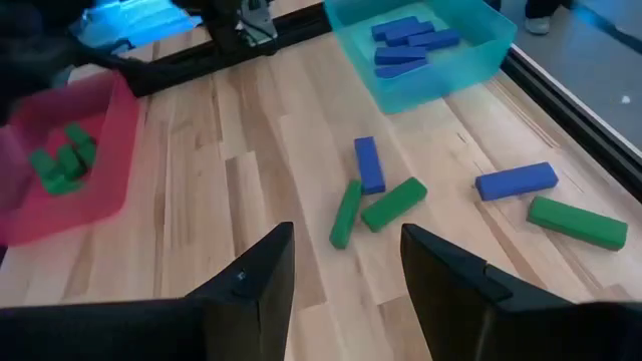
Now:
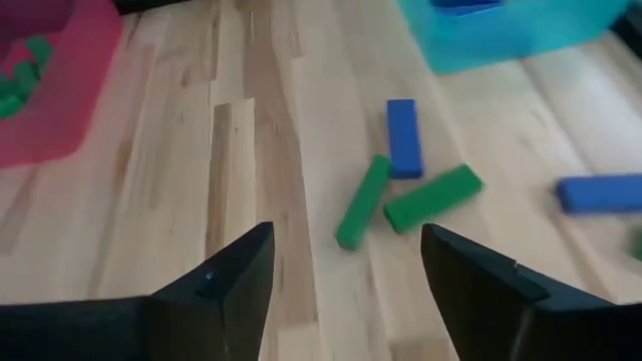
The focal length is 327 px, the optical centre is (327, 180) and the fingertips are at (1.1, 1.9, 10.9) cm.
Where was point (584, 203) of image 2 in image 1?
[494, 191]
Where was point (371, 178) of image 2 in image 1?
[349, 196]
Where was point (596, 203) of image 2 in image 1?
[502, 190]
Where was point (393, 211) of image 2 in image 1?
[368, 216]
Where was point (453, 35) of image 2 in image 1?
[396, 87]
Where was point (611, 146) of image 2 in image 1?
[509, 150]
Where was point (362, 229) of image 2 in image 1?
[348, 233]
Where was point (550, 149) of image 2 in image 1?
[469, 158]
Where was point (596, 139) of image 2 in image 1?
[498, 147]
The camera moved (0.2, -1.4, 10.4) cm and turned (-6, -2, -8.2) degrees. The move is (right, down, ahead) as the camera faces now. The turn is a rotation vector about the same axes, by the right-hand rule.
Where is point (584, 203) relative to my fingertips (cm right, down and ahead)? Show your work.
Same point in image 1: (494, 191)
Lens distortion: small
Without the rotation = (494, 191) rotated by (6, 2, 8.2) degrees = (507, 182)
Parallax in x = 507 − 584 = -77 px
Pixels from centre = 507 − 327 = 180 px
Depth = (focal length × move right − pixels from centre × move ahead) / parallax = (327 × 0.2 − 180 × 10.4) / (-77) = (65.4 − 1872) / (-77) = -1806.6 / (-77) = 23.5 cm
Right of the camera ≈ 18.7 cm
Down from the camera ≈ 1.6 cm
From the fingertips = (right, down, depth) − fingertips = (18.7, 1.6, 23.5) − (1.1, 1.9, 10.9) = (17.6, -0.3, 12.6) cm
Between the fingers? no
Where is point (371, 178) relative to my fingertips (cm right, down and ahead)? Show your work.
Same point in image 1: (349, 196)
Lens distortion: small
Without the rotation = (349, 196) rotated by (6, 2, 8.2) degrees = (360, 166)
Parallax in y = 166 − 178 = -12 px
Pixels from centre = 166 − 180 = -14 px
Depth = (focal length × move down − pixels from centre × move ahead) / parallax = (327 × (-1.4) − (-14) × 10.4) / (-12) = (-457.8 − (-145.6)) / (-12) = -312.2 / (-12) = 26.0 cm
Right of the camera = (x − centre x) × depth / focal length = (371 − 327) × 26.0 / 327 = 3.5 cm
Down from the camera = (y − centre y) × depth / focal length = (178 − 180) × 26.0 / 327 = -0.2 cm
From the fingertips = (right, down, depth) − fingertips = (3.5, -0.2, 26.0) − (1.1, 1.9, 10.9) = (2.4, -2.1, 15.1) cm
Between the fingers? no
